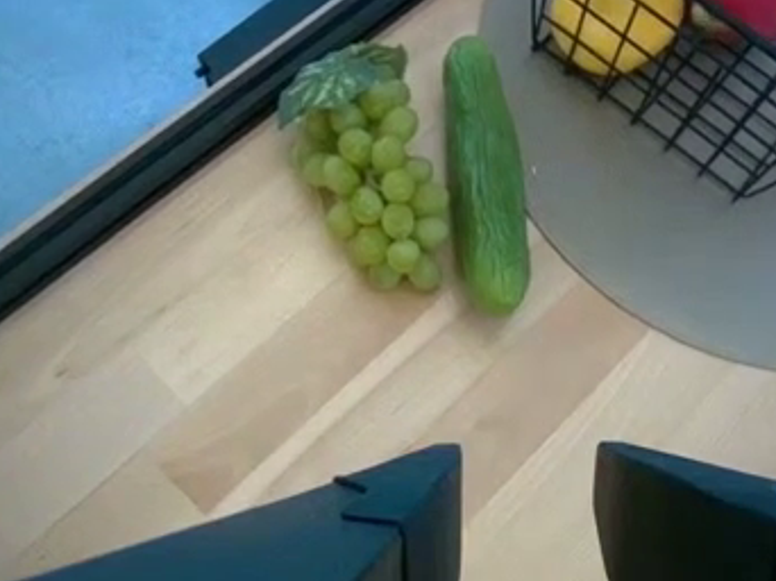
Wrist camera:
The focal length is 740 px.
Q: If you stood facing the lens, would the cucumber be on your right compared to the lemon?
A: yes
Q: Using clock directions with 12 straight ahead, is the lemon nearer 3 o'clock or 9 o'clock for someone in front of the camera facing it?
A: 9 o'clock
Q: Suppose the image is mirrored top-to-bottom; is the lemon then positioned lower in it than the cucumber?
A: yes
